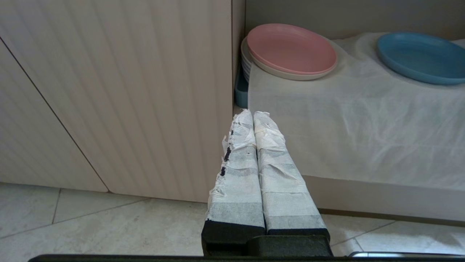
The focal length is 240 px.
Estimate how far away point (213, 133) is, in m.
0.537
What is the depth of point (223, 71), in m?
0.420
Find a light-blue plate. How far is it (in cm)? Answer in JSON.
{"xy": [419, 55], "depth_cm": 56.0}
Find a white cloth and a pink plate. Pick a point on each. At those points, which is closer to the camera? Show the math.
White cloth: at (370, 123), depth ≈ 48.6 cm
Pink plate: at (286, 46), depth ≈ 56.8 cm
Comparison: 48.6 < 56.8
Closer: white cloth
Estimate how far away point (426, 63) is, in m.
0.534
